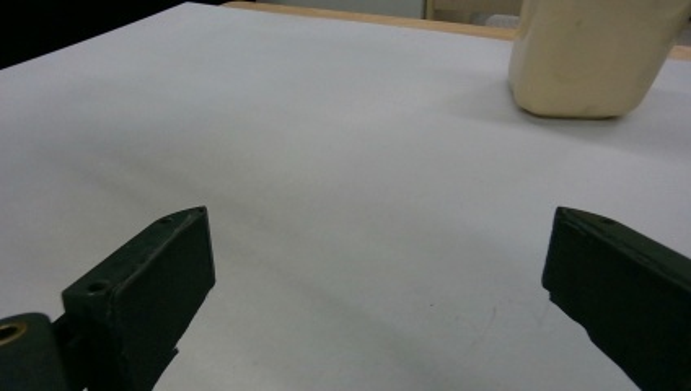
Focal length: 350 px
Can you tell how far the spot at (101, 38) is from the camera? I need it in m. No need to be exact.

0.50 m or so.

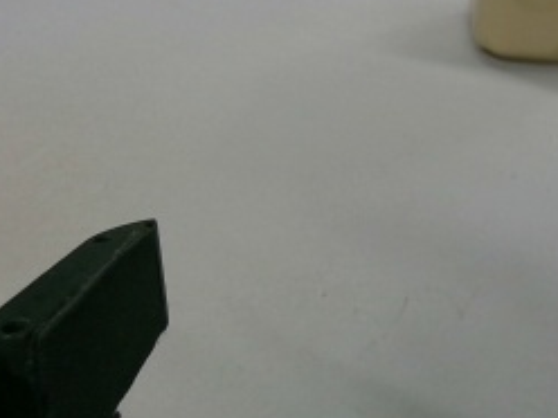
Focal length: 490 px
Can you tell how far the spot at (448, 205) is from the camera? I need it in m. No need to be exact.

0.19 m or so.

